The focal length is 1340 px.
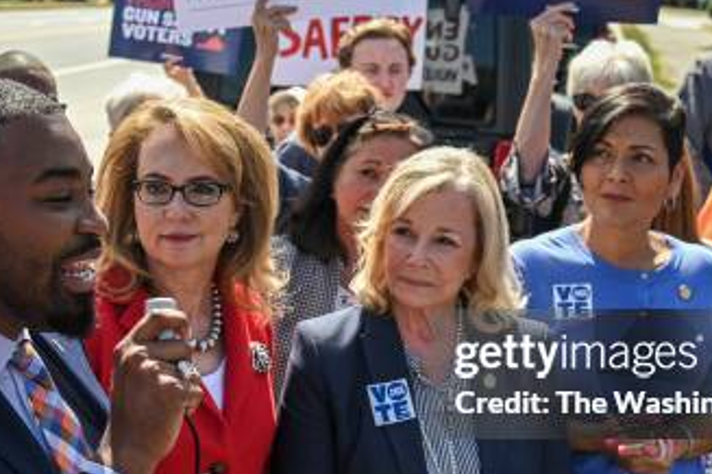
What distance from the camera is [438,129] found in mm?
7810

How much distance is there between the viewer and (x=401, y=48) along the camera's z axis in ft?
19.5

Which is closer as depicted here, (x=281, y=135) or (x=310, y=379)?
(x=310, y=379)

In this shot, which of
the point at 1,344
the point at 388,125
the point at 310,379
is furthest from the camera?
the point at 388,125

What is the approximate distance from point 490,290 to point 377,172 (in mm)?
839

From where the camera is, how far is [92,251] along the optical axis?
2013 millimetres

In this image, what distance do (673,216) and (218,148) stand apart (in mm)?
1570

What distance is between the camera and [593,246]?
144 inches

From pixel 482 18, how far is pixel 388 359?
5.17 metres

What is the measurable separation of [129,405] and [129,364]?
6 cm

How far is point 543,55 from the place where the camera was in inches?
210

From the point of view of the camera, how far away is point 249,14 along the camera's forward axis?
19.0 ft

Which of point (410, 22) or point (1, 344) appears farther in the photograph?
point (410, 22)

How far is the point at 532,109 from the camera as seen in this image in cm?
492

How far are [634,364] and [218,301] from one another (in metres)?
1.09

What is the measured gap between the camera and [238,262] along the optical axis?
3225 millimetres

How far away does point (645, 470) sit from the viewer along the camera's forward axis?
333 centimetres

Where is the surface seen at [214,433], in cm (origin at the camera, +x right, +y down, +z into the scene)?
(-30, 42, 288)

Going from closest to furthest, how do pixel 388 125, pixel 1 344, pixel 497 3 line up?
pixel 1 344 → pixel 388 125 → pixel 497 3

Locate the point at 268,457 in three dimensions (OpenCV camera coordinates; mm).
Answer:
(-194, 492, 2989)

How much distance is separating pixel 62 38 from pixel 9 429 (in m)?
35.8

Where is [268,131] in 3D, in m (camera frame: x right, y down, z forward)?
(-0.39, -0.47, 5.92)

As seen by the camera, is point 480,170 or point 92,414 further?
point 480,170
